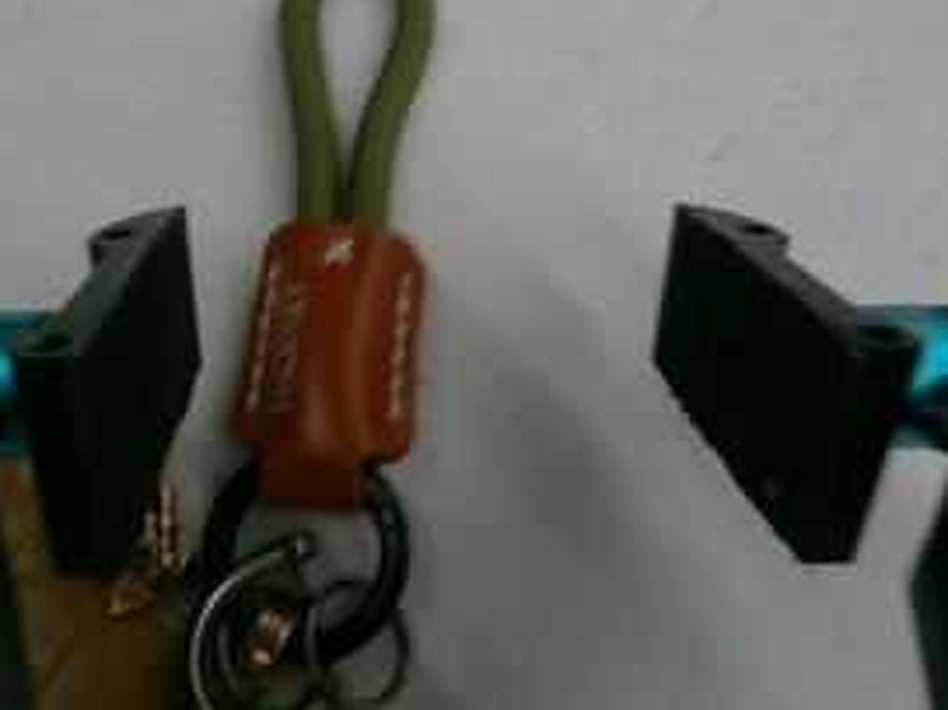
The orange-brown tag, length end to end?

3.8 cm.

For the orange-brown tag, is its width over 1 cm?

Yes.

